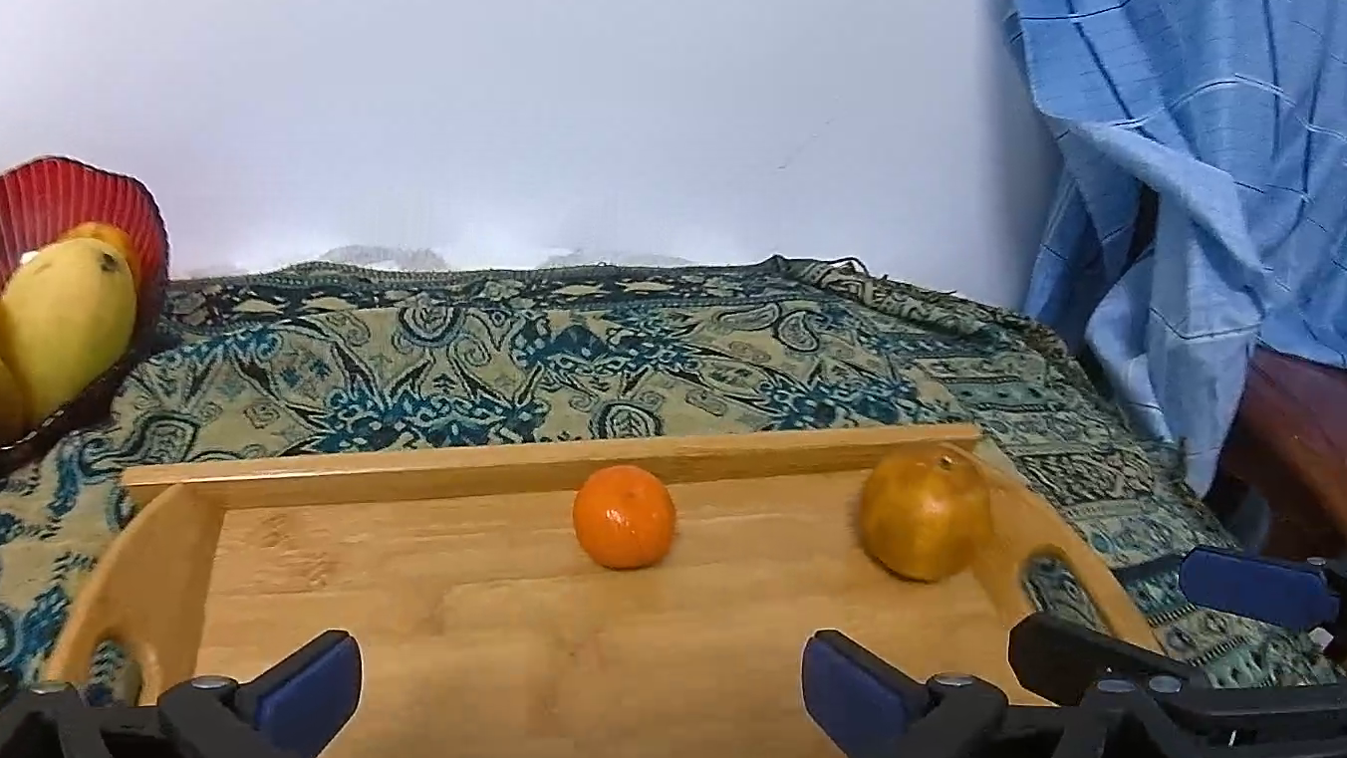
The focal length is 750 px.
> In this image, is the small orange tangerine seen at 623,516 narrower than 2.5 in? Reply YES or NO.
YES.
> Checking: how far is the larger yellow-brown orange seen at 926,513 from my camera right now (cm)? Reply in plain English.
The larger yellow-brown orange seen at 926,513 is at a depth of 25 cm.
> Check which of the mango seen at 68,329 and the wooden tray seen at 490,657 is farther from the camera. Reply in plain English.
For the mango seen at 68,329 versus the wooden tray seen at 490,657, the deeper object is the mango.
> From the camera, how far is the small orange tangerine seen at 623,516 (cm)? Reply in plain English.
Looking through the camera, the small orange tangerine seen at 623,516 is about 25 cm away.
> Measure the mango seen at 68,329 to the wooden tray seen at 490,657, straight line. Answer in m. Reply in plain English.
The vector from the mango seen at 68,329 to the wooden tray seen at 490,657 has a length of 0.26 m.
